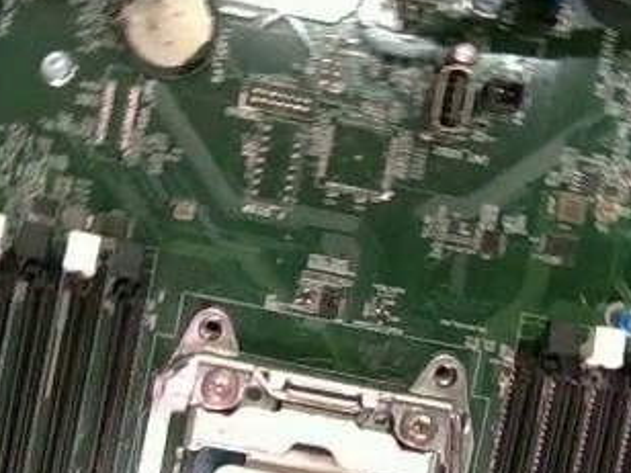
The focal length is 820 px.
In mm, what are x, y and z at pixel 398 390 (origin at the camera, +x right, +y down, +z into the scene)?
(19, 36, 189)

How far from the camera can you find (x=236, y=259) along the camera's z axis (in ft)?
0.62

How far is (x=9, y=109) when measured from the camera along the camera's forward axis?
18.7 centimetres

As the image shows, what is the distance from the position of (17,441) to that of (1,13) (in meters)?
0.10

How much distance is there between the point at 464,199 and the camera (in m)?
0.20

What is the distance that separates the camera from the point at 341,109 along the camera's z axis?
193 mm

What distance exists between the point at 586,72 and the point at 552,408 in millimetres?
80

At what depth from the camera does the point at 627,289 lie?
0.20 meters

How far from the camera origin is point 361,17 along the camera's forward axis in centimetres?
19.3

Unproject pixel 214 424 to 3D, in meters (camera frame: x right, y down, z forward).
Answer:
(-0.023, 0.043, 0.184)

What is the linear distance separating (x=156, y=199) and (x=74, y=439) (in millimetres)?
59

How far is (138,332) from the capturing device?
187 millimetres

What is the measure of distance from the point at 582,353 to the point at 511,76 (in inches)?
2.61

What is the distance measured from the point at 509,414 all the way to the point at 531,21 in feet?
0.31

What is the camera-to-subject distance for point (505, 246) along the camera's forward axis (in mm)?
195

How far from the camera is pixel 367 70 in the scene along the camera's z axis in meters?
0.19

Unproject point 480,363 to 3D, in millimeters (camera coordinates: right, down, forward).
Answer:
(39, 30, 194)

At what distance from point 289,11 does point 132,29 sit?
3.7 centimetres
